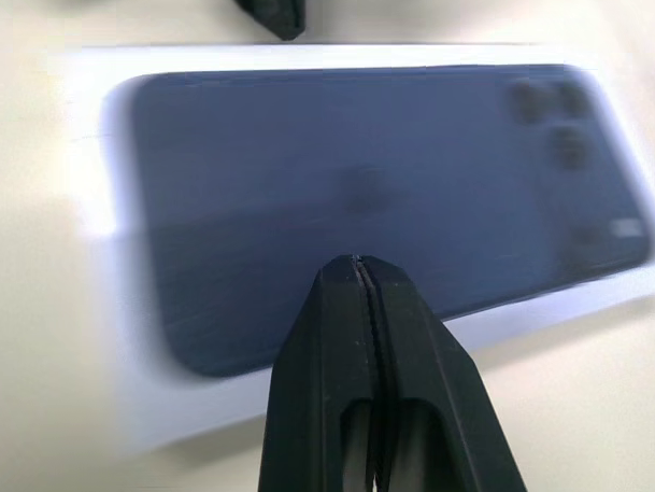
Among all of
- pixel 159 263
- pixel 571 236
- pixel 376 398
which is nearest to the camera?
pixel 376 398

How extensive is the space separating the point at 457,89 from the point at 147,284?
0.103 meters

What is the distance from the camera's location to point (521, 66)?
0.488 ft

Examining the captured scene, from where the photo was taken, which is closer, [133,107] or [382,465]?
[382,465]

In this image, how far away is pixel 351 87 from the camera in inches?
4.57

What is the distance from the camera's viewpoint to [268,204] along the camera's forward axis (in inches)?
3.89

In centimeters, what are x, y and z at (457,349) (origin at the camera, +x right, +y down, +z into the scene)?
(2.1, 1.6, 6.8)

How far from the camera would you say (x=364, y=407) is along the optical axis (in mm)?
58

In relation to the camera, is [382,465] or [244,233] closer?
[382,465]

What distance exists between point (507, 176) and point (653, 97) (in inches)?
4.81

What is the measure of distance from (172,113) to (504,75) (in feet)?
0.358

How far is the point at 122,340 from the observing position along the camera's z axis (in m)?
0.089

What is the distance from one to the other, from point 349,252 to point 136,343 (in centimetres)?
5.0

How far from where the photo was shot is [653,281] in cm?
14.5

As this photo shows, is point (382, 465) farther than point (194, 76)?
No

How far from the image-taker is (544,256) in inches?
4.79

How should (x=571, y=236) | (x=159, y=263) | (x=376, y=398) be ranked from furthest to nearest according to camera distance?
1. (x=571, y=236)
2. (x=159, y=263)
3. (x=376, y=398)

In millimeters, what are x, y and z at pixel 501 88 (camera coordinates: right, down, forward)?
(57, -51, 138)

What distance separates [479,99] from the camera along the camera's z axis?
13.1 centimetres

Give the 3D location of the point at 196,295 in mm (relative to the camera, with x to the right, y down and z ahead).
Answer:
(-28, 10, 89)

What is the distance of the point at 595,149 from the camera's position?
0.149 meters

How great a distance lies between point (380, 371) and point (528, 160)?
3.77 inches
